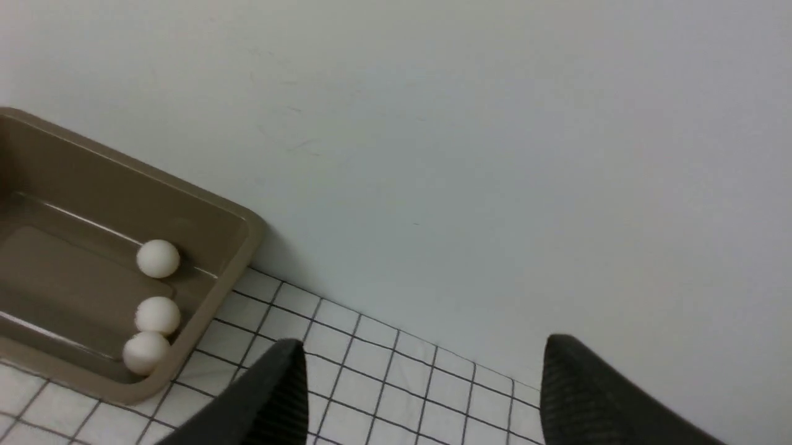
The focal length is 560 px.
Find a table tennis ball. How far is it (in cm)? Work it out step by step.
Location: (158, 254)
Edge pixels: (158, 240), (158, 278)
Span in the image = 278 − 240 = 38 px
Physical span ≈ 3.5 cm
Depth = focal length × physical span ÷ span in the image = 560 × 3.5 ÷ 38 = 51.6 cm
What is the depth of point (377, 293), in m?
0.57
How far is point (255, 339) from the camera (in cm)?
52.5
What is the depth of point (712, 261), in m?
0.46
